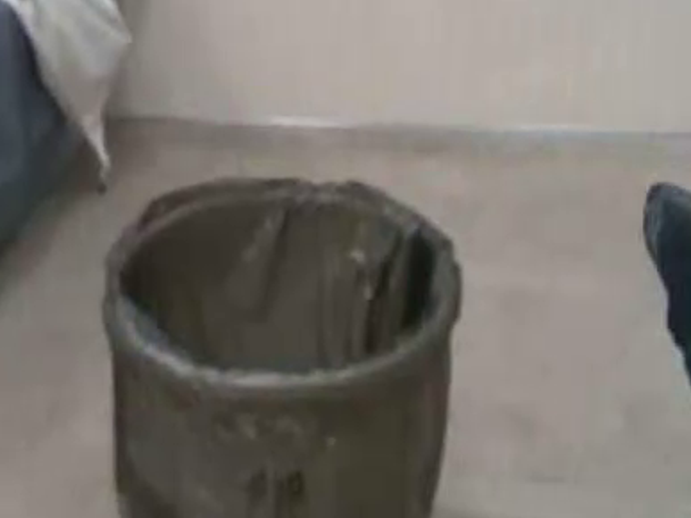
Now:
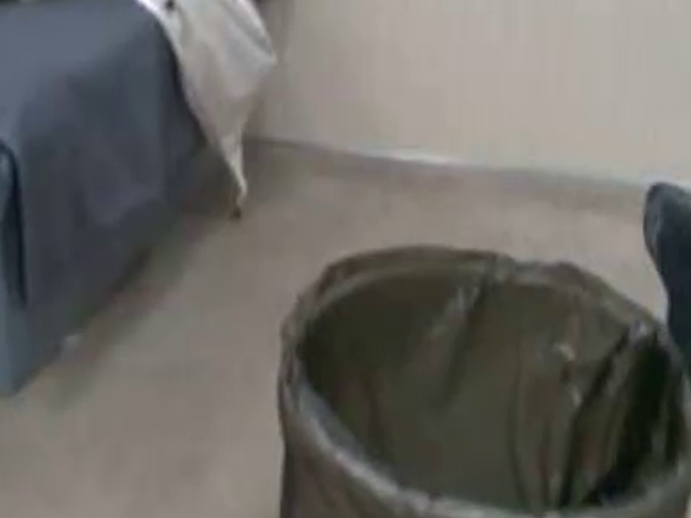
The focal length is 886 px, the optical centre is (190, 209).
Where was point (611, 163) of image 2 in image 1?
[439, 112]
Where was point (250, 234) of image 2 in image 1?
[114, 205]
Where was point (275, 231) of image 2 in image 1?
[137, 200]
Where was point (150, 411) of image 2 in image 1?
[18, 372]
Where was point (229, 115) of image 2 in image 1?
[87, 93]
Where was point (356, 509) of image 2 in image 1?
[166, 394]
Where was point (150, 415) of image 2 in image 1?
[18, 375]
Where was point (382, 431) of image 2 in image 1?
[212, 347]
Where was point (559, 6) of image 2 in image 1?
out of view
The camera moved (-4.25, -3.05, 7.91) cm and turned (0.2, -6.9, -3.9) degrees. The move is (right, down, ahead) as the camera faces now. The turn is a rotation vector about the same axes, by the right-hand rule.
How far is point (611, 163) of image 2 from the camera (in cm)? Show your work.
Match in image 1: (439, 112)
Lens distortion: small, but non-square pixels can throw off triangulation
Depth by eye ≈ 144.7 cm
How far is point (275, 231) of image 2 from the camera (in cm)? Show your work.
Match in image 1: (137, 200)
Lens distortion: small
With the camera's turn undone = (137, 200) rotated by (-0.2, 6.9, 3.9) degrees = (244, 203)
Disparity in x = 244 − 275 = -31 px
Pixels from centre = 244 − 190 = 54 px
Depth = (focal length × move right − pixels from centre × move ahead) / disparity = (886 × (-4.25) − 54 × 7.91) / (-31) = (-3765.5 − 427.14) / (-31) = -4192.64 / (-31) = 135.2 cm
